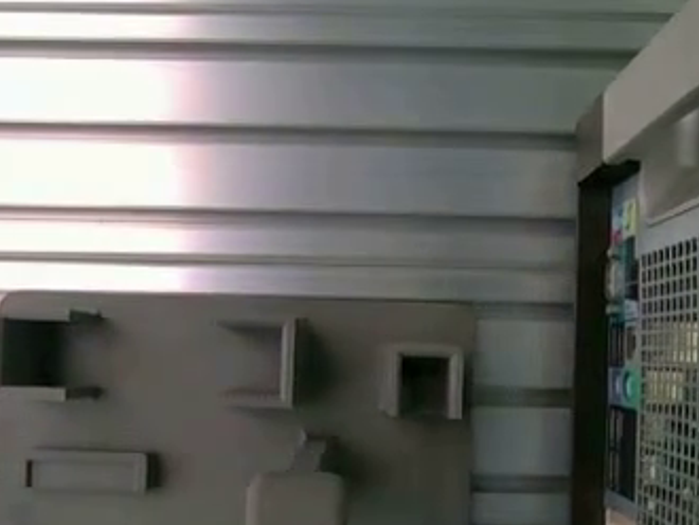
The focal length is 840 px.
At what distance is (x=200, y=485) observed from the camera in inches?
14.73

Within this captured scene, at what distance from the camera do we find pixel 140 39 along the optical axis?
40.5cm

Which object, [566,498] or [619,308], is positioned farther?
[566,498]

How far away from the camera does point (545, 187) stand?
1.296 feet

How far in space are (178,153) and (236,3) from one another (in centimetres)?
7.6

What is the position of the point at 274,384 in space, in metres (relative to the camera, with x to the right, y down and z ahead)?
(-0.034, 0.056, 0.380)

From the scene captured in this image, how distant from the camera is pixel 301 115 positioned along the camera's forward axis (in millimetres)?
400

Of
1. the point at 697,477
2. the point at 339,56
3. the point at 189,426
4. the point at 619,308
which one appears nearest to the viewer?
the point at 697,477

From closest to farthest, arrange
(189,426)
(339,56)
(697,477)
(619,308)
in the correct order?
(697,477) → (619,308) → (189,426) → (339,56)

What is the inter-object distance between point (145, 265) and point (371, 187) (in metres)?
0.112

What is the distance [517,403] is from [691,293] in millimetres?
123

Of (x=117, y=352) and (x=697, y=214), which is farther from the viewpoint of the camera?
(x=117, y=352)

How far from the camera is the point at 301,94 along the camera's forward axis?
1.315ft

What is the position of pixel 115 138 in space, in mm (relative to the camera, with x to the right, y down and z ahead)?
(-110, -58, 400)

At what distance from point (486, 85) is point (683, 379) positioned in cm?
17.6

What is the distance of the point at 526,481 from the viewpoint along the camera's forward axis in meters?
0.380

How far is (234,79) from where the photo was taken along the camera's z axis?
402mm

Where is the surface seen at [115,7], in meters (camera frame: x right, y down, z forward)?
(-0.111, -0.120, 0.407)

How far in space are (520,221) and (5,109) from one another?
0.248m

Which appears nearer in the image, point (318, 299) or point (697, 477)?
point (697, 477)

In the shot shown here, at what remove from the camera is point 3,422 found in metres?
0.379

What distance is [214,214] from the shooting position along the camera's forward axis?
395mm

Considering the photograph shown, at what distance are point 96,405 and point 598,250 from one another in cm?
23.5
